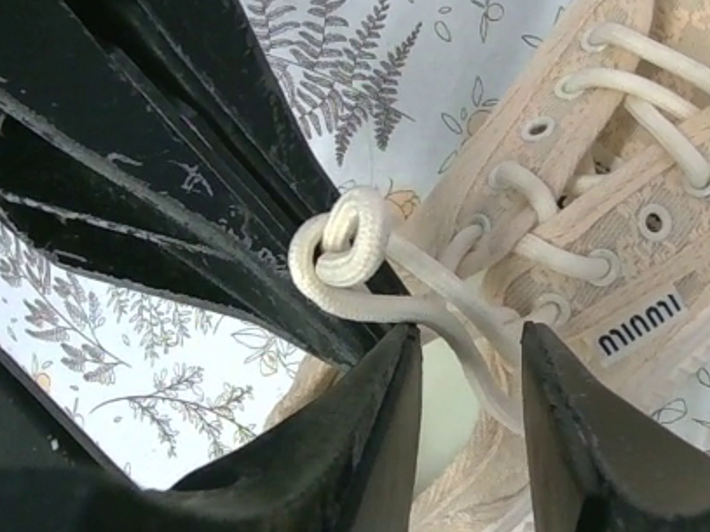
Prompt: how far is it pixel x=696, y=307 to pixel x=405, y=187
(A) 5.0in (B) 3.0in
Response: (A) 5.0in

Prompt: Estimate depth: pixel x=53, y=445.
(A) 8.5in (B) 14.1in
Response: (B) 14.1in

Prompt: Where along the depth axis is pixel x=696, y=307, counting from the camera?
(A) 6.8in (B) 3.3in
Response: (A) 6.8in

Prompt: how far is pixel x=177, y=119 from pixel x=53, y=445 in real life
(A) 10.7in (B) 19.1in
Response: (A) 10.7in

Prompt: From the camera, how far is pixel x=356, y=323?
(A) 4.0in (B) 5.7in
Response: (B) 5.7in

